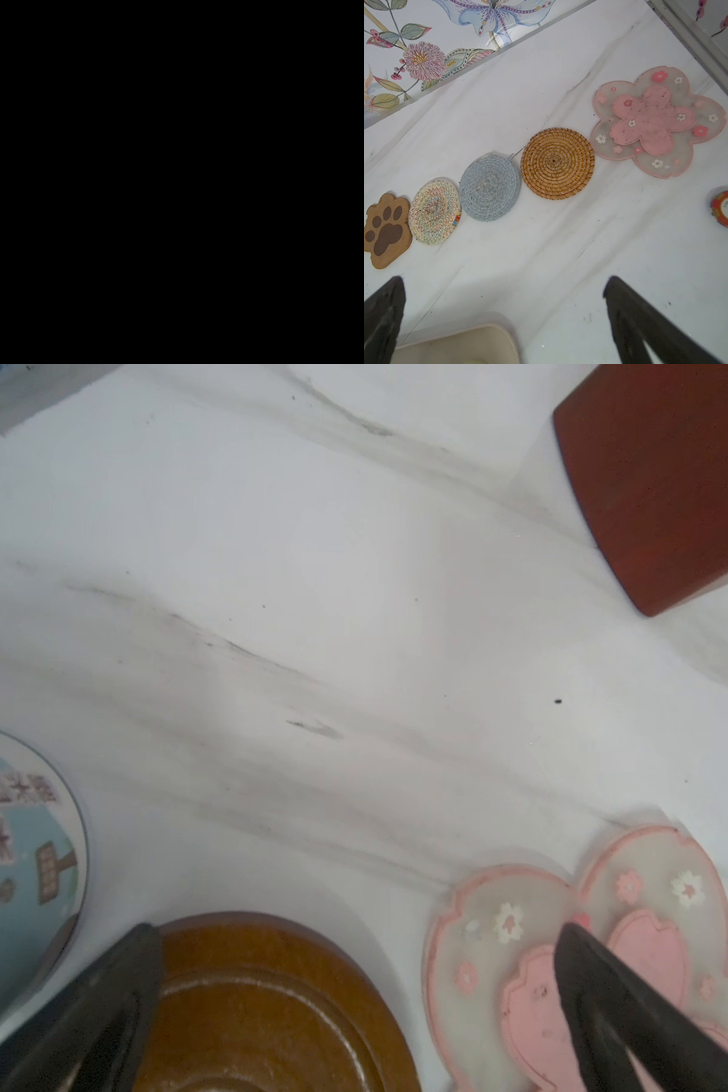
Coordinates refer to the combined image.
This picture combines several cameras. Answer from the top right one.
1. Please compute the straight-line distance between pixel (413, 309) and the flower coaster at (656, 121).
around 17.3 in
2. Does the tray at (458, 343) fall at a range of less than 20 in from the camera? Write 1 for yes and 0 for no.
1
3. Which is closer: the flower coaster at (656, 121), pixel (449, 109)?
the flower coaster at (656, 121)
4. Would you say pixel (680, 172) or pixel (474, 145) is farther from the camera?
pixel (474, 145)
5. Quick check: how far is pixel (449, 109) from pixel (438, 327)?
around 13.9 in
6. Range to pixel (723, 49)?
around 14.8 in
7. Pixel (438, 327) is how far from the camera?
around 11.0 in
